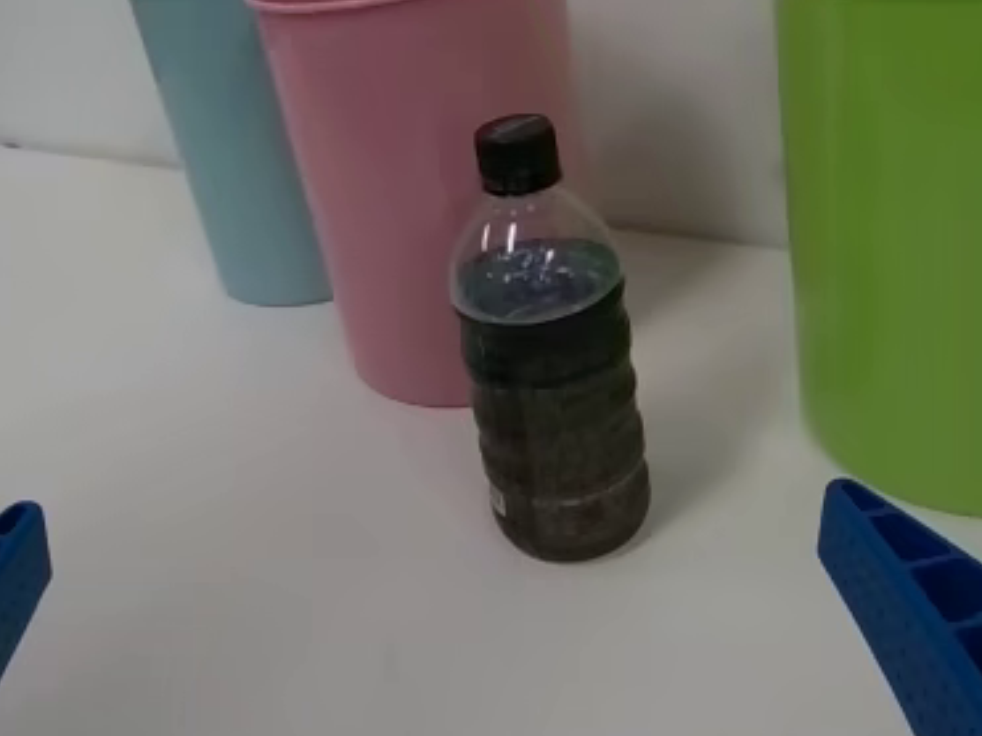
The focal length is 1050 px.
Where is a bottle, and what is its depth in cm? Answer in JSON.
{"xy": [559, 369], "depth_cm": 39.2}
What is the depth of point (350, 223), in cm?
51.5
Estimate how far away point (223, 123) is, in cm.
63.0
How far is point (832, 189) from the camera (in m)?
0.390
